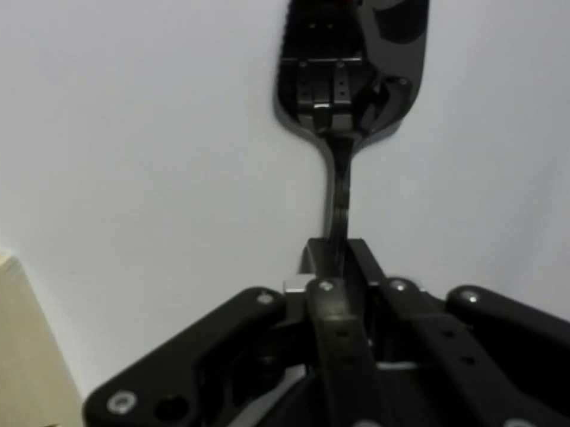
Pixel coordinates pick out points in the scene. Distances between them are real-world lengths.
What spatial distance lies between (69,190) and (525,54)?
164mm

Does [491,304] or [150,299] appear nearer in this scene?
[491,304]

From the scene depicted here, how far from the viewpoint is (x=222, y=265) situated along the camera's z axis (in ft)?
0.555

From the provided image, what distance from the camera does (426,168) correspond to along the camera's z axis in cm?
16.2

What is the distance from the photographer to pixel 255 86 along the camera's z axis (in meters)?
0.146

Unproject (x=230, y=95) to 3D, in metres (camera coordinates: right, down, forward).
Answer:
(-0.019, -0.040, 0.146)

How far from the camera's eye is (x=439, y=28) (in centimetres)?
14.5

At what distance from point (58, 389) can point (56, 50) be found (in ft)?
0.438

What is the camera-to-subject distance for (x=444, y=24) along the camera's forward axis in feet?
0.474

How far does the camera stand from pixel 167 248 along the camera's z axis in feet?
0.540

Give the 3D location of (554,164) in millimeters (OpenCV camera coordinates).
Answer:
(99, -18, 166)

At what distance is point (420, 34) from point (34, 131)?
13.1 centimetres

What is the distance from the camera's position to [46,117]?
0.144 metres

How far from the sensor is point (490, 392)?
3.11 inches

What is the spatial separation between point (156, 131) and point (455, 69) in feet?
0.340

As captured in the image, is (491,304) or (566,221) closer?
(491,304)

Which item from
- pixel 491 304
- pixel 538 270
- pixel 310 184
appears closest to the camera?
pixel 491 304

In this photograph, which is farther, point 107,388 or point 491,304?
point 491,304

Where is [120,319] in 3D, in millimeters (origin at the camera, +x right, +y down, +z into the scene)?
(-68, 44, 175)

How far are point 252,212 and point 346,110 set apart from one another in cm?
5.0

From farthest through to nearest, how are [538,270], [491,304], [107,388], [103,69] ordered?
1. [538,270]
2. [103,69]
3. [491,304]
4. [107,388]

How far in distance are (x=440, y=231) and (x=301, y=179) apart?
59mm

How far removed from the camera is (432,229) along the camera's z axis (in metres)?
0.172
